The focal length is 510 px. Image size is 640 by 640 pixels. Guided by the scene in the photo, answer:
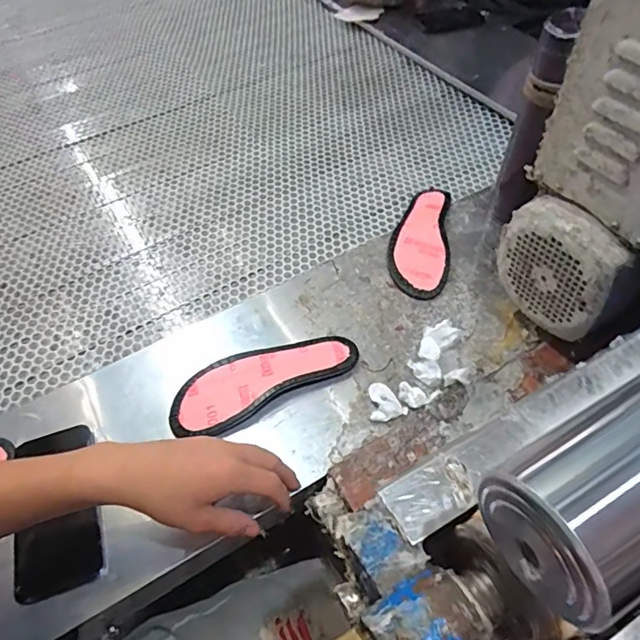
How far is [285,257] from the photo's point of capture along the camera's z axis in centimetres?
75.8

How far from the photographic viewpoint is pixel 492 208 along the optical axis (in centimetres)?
74.7

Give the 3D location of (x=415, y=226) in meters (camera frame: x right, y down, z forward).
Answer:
(0.131, -0.129, 0.707)

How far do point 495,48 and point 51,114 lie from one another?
39.27 inches

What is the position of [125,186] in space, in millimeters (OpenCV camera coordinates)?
(-327, -225, 861)

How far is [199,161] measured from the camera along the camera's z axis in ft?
2.953

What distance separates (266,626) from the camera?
0.492 m

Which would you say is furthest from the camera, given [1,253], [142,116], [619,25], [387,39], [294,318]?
[387,39]

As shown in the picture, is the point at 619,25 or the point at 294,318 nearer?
the point at 619,25

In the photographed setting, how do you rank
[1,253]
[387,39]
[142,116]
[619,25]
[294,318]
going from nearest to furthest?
[619,25] < [294,318] < [1,253] < [142,116] < [387,39]

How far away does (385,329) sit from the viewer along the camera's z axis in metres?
0.629

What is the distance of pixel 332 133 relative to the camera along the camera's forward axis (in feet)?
3.089

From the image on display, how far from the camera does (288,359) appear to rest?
1.943ft

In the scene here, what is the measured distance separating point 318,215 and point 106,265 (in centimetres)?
32.8

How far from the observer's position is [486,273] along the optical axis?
0.680m

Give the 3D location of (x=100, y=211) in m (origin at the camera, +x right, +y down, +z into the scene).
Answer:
(-0.353, -0.175, 0.825)

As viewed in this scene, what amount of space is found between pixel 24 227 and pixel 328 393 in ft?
1.866

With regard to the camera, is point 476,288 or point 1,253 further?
point 1,253

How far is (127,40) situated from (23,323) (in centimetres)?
77.3

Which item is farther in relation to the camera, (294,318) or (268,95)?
(268,95)

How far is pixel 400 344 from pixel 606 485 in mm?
449

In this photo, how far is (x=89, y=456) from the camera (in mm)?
415

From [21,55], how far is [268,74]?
553mm
